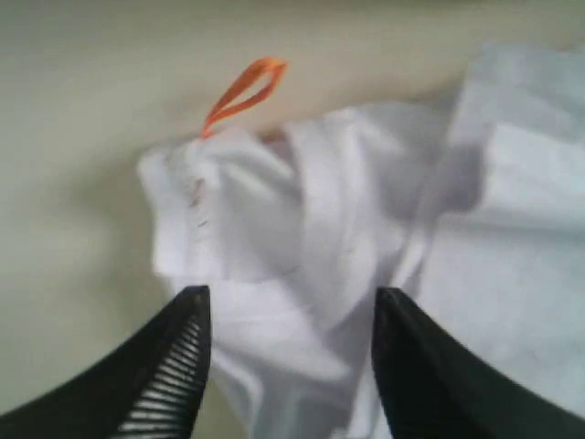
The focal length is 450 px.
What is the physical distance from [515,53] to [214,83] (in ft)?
0.473

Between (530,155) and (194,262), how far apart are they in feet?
0.509

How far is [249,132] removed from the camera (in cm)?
22.2

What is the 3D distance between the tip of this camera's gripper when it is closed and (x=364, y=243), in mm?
92

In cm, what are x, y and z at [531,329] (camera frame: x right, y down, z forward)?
(10.0, 5.4, 19.0)

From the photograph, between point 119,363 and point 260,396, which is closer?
point 119,363

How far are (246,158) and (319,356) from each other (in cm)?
9.7

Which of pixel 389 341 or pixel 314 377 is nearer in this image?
pixel 389 341

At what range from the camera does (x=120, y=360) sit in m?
0.079

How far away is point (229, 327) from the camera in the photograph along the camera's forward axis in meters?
0.205

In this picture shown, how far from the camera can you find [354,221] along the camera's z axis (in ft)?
0.681

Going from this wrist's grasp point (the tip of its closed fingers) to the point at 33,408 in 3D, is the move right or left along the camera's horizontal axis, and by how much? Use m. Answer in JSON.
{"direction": "left", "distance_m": 0.038}

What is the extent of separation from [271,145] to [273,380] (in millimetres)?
108

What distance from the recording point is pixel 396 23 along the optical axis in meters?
0.223

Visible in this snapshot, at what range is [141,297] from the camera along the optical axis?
214 millimetres

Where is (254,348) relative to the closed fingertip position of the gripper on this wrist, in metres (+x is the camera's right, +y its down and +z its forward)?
(-0.018, 0.036, 0.084)

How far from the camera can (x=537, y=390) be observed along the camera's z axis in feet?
0.598

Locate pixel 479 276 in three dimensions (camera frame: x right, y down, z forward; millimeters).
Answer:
(82, 33, 196)

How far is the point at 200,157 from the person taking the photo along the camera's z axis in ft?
0.729

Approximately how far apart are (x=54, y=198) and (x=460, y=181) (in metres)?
0.196

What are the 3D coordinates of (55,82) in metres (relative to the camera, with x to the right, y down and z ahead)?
(-0.124, -0.061, 0.239)

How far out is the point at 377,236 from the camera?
205mm

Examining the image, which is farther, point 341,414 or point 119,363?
point 341,414

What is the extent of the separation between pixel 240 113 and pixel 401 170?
0.083 m

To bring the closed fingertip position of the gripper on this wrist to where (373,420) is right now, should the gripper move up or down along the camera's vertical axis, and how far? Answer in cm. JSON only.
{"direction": "down", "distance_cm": 5.6}
